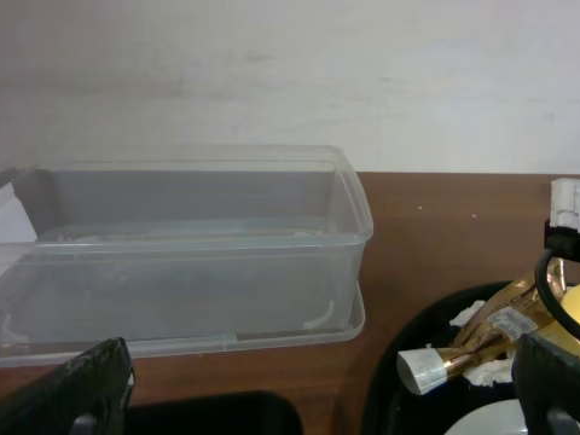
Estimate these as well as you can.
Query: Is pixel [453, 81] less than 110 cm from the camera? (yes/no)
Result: Yes.
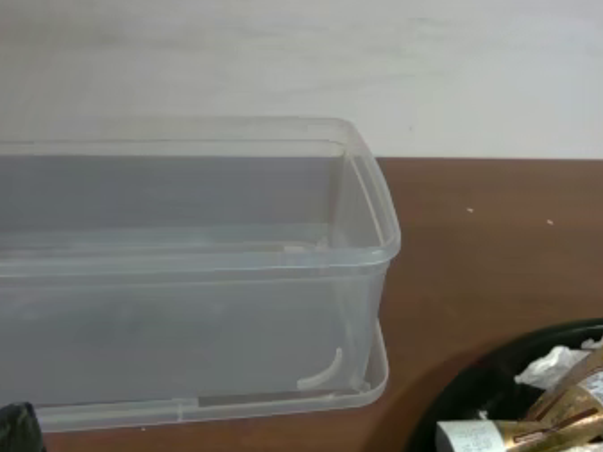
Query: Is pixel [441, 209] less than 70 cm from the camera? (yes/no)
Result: Yes.
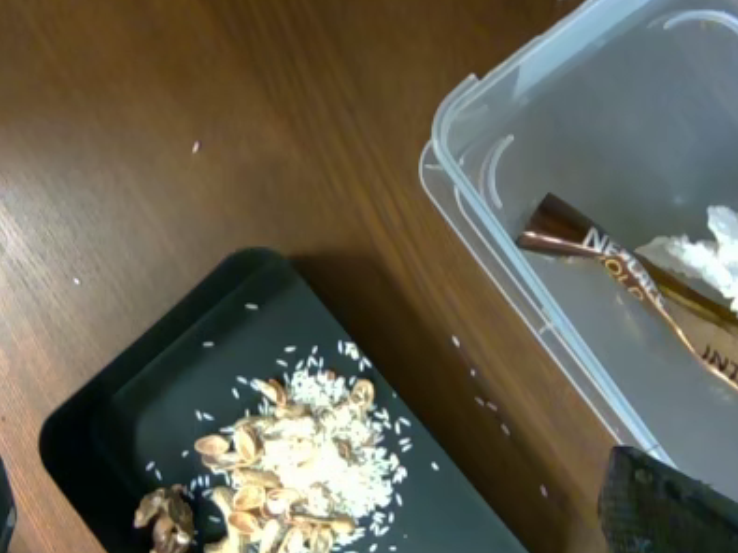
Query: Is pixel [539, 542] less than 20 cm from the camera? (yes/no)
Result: No.
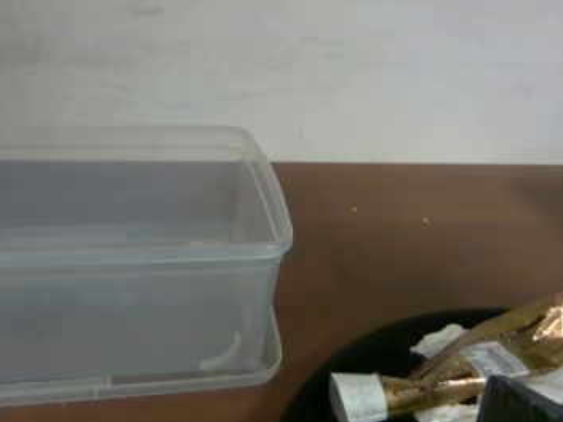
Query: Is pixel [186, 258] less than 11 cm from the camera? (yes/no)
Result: No.
